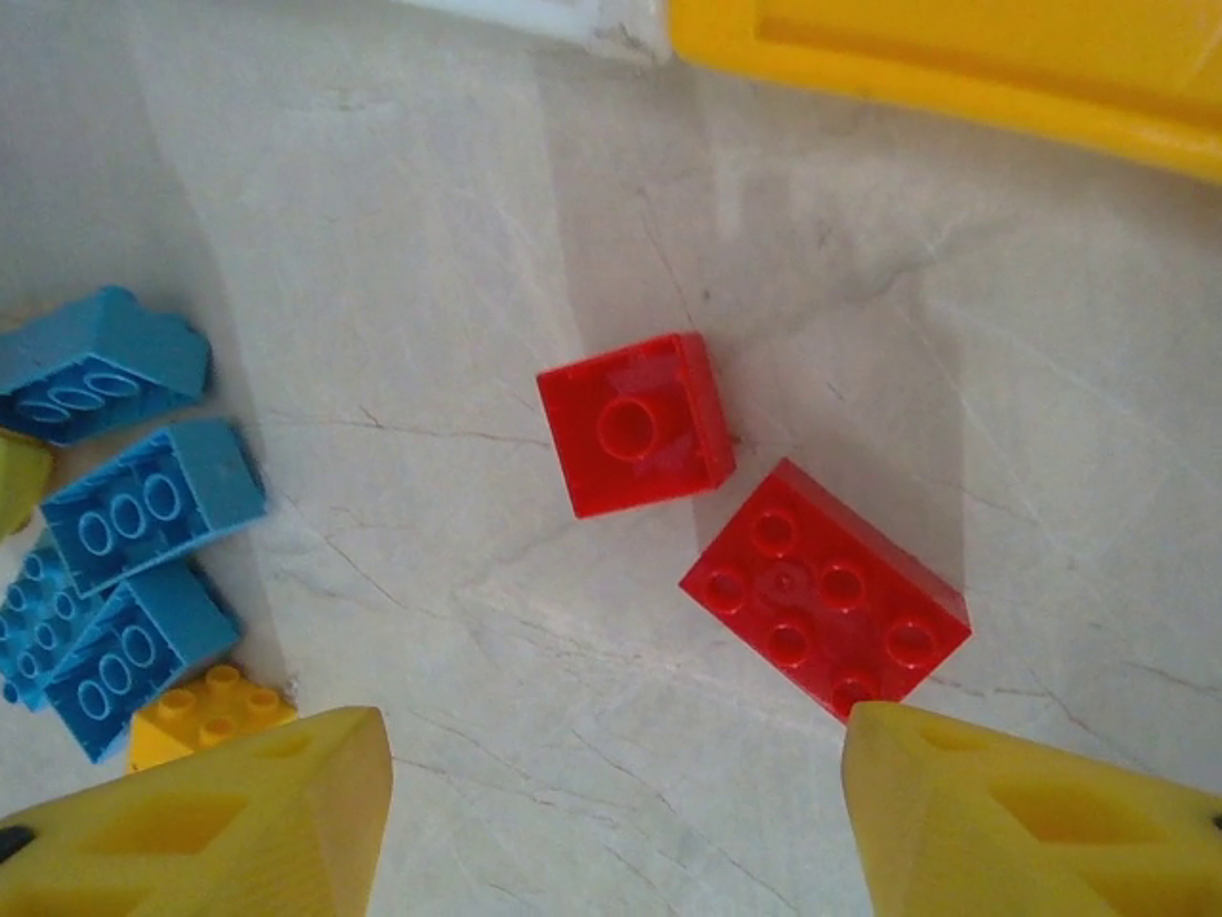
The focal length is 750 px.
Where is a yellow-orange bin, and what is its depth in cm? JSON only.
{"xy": [955, 58], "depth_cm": 11.0}
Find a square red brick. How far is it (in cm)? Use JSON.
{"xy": [636, 425], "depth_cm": 15.2}
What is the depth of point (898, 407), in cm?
15.3
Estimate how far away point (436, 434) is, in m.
0.195
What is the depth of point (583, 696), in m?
0.193
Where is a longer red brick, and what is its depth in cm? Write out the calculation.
Pixel: (825, 587)
Endpoints: (733, 518), (925, 678)
Apparent span = √((925 − 733)² + (678 − 518)²) = 250 px
Actual span ≈ 4.7 cm
Depth = focal length × actual span ÷ apparent span = 750 × 4.7 ÷ 250 = 14.1 cm
